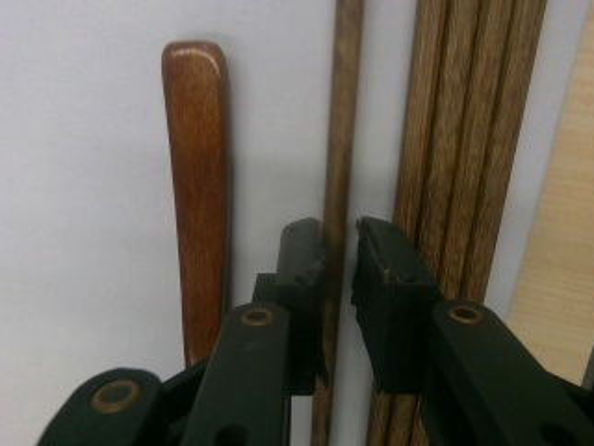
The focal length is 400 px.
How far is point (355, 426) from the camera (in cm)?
12.4
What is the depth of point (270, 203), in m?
0.110
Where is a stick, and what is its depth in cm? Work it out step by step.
Position in the image: (193, 60)
Opposite edges: (176, 204), (226, 200)
Apparent size = √((226 - 176)² + (204 - 200)²) = 50 px
Real size ≈ 1.3 cm
Distance from the camera = focal length × real size / apparent size = 400 × 1.3 / 50 = 10.4 cm
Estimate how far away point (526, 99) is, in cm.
9.5
